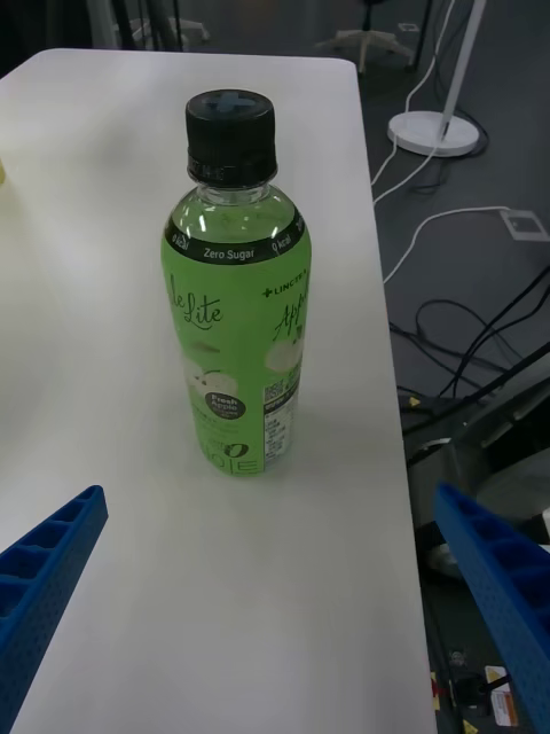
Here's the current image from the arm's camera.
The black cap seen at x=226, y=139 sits 14.3 centimetres from the camera.
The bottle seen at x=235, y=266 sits 16.5 centimetres from the camera.
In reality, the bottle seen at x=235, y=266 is 5.8 centimetres wide.
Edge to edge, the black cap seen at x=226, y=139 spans 2.9 centimetres.
